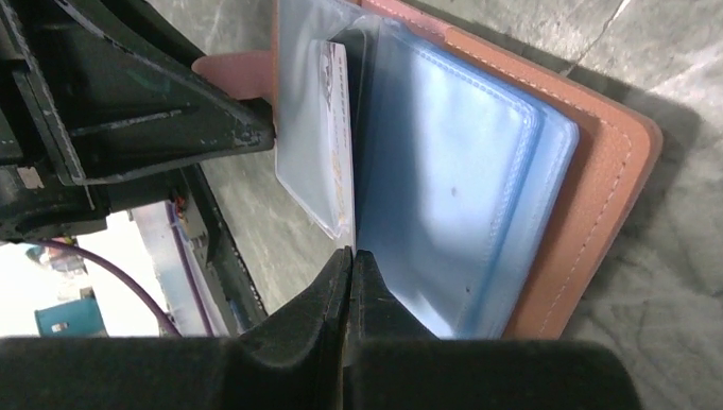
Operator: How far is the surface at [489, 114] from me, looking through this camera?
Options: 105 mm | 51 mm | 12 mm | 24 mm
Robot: 105 mm
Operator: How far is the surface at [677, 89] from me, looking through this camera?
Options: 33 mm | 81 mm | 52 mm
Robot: 81 mm
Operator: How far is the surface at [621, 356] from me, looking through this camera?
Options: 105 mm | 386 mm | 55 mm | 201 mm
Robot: 105 mm
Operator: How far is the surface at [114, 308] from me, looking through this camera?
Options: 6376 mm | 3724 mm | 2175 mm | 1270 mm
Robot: 2175 mm
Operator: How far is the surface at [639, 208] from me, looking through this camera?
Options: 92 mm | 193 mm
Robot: 92 mm
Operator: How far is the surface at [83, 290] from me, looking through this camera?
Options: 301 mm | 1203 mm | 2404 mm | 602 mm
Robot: 2404 mm
